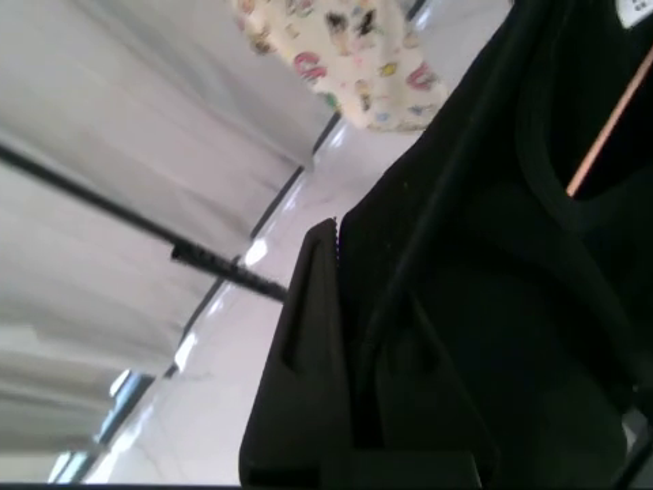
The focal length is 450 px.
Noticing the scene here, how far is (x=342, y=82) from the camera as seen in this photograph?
2.159 ft

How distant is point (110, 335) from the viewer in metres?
1.49

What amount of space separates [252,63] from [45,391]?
1299mm

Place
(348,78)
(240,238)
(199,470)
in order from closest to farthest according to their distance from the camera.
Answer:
1. (348,78)
2. (199,470)
3. (240,238)

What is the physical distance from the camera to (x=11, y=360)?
1.32 metres

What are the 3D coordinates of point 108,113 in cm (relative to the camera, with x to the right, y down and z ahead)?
(-63.0, -37.9, 123.8)

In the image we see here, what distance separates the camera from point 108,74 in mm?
1191

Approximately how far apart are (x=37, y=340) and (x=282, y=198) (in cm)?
94.5

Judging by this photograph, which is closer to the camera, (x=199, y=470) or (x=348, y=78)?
(x=348, y=78)

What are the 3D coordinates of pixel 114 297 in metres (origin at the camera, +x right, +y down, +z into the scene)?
(-0.735, 0.183, 1.492)

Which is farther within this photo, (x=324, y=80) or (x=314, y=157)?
(x=314, y=157)

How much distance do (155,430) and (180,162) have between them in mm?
994

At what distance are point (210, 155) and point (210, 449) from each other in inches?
38.80

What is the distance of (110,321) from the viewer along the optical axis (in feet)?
4.91

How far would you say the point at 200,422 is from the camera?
150.6 cm

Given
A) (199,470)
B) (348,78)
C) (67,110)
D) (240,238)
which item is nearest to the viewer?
(348,78)

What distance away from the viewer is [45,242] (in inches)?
50.56

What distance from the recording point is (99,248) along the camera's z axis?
1395 millimetres

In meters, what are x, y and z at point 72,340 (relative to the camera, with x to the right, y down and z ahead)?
(-0.819, 0.310, 1.375)

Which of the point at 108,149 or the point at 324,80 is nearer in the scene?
the point at 324,80

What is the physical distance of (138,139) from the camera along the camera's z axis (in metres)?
1.33

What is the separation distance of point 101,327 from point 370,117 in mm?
1249

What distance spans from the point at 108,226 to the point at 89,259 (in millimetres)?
137
